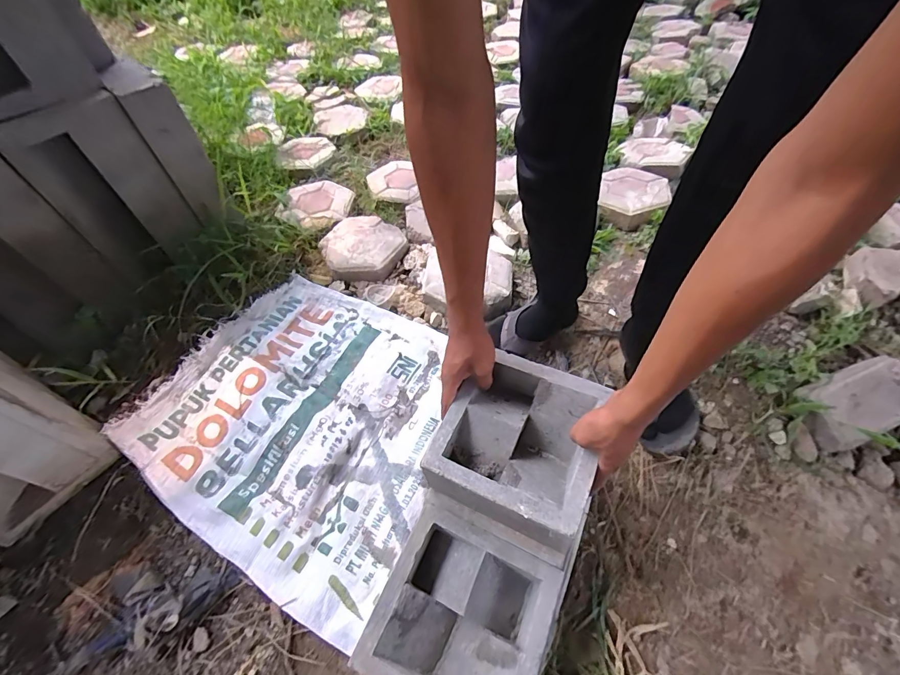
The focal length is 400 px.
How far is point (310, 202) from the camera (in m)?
1.084
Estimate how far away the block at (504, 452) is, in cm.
53.6
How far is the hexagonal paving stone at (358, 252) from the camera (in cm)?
101.3
